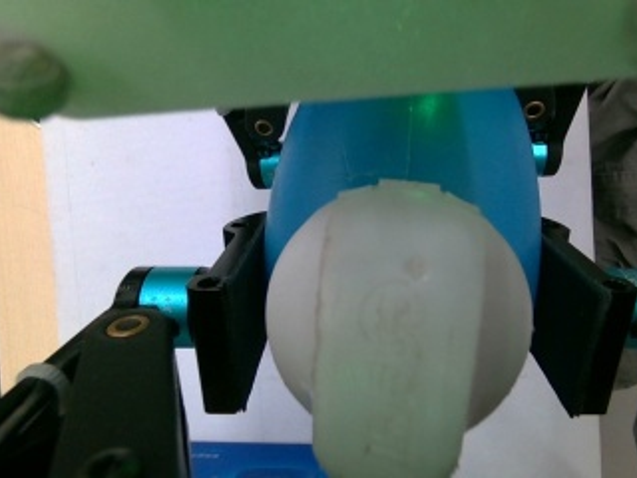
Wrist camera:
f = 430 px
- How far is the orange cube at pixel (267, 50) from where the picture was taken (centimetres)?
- orange cube not visible
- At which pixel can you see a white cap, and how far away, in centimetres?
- (399, 321), 5.5cm
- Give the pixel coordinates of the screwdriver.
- screwdriver not found
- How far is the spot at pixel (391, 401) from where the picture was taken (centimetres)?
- 6.3cm
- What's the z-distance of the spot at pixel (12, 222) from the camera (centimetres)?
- 47.7cm
